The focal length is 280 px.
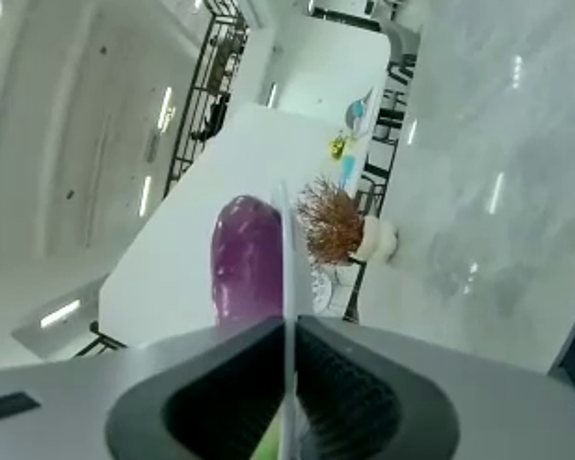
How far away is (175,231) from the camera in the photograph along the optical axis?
12.308 ft

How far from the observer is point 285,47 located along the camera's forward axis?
216.42 inches

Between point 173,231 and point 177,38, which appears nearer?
point 173,231

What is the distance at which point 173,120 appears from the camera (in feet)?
25.654

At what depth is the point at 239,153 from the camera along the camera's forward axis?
3421mm

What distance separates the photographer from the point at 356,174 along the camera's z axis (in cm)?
157.4

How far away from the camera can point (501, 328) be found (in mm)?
239

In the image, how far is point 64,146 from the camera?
5.010 metres

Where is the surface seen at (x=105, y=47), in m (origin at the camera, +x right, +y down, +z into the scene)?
(-4.130, -3.896, 4.810)

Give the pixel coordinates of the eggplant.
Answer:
[246, 256]

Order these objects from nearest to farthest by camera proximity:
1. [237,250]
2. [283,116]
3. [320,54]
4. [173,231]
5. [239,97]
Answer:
1. [237,250]
2. [283,116]
3. [173,231]
4. [239,97]
5. [320,54]

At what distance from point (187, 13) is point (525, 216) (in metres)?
8.465

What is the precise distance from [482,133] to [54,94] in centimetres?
677.4

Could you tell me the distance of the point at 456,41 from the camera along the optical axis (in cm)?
45.0

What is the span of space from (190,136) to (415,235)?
602.1 centimetres

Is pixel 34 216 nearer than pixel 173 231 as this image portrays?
No

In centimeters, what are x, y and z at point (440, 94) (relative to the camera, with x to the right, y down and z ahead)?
(33.4, -28.7, 51.7)

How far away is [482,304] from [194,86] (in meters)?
5.932
